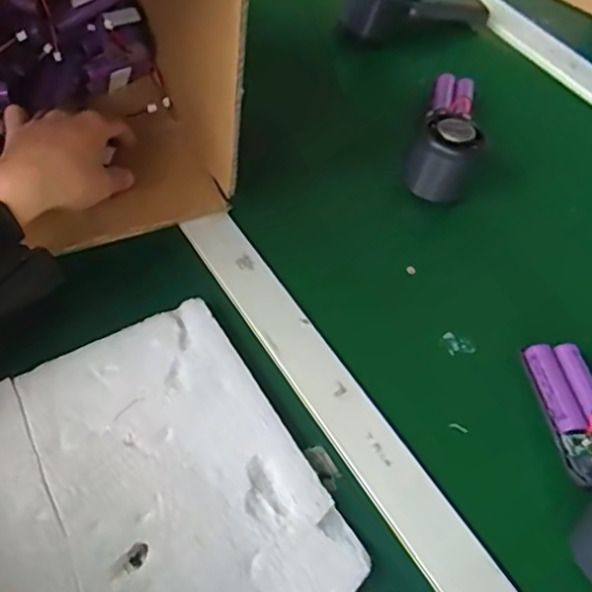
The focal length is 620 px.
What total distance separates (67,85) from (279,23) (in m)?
0.53

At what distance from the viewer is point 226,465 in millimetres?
380

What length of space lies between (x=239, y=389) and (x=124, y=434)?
8.1 centimetres

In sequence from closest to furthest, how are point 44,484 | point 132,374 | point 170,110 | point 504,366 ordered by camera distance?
point 44,484 → point 132,374 → point 170,110 → point 504,366

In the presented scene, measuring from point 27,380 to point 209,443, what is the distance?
0.415 feet

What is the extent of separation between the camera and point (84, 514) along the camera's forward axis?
34.8 cm

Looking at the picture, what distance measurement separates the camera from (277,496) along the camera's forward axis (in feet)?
1.23

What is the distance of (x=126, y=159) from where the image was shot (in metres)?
0.54

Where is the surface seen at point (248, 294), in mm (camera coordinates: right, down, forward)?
(-37, -1, 468)

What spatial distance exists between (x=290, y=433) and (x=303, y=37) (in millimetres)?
743

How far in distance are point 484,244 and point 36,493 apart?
20.29 inches

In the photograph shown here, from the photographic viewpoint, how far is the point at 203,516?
361 mm

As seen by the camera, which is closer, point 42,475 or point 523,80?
point 42,475

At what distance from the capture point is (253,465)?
0.38 meters

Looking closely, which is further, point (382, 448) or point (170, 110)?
point (170, 110)

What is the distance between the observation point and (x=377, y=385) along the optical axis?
0.70 metres

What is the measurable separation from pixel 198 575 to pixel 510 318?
1.455 ft

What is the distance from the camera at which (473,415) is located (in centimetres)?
66.4

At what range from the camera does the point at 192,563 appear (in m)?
0.34

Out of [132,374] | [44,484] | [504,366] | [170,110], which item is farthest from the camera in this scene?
[504,366]

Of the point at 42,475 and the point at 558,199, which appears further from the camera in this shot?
the point at 558,199

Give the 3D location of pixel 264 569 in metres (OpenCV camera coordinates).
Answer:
(-0.019, 0.154, 0.349)

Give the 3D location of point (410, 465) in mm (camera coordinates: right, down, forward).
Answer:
(70, 108, 406)
